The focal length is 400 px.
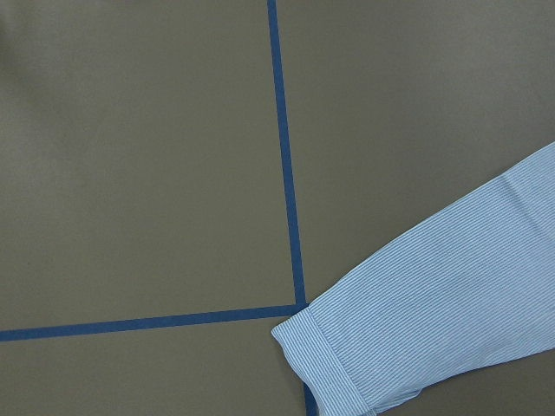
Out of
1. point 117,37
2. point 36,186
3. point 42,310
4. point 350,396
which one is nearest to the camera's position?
point 350,396

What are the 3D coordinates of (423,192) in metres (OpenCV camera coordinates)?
(0.149, -0.018, 0.414)

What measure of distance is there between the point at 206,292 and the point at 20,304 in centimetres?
18.3

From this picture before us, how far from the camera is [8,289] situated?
15.62 inches

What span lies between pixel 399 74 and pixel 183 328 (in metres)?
0.351

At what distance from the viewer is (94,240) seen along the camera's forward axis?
0.406 meters

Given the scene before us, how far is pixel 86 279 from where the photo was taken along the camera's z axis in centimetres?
39.8

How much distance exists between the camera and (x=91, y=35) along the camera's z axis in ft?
1.506

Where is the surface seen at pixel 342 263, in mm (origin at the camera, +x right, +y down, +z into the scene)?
(64, 52, 399)

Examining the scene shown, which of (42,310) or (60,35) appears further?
(60,35)

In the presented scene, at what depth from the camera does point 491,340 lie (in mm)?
376

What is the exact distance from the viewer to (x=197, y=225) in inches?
16.09

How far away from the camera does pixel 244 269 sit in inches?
15.68

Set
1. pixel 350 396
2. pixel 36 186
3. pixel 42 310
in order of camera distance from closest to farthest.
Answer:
pixel 350 396 → pixel 42 310 → pixel 36 186

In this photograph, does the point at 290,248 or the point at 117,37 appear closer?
the point at 290,248

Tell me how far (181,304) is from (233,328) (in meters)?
0.056

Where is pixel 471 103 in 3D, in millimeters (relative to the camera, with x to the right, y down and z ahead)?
(209, -115, 435)

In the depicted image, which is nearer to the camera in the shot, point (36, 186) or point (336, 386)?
point (336, 386)

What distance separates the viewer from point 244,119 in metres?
0.434

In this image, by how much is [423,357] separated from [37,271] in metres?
0.381

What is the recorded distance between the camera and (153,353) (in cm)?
38.2

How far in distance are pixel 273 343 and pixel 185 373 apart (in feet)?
0.285

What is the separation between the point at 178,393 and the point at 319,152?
0.274 metres
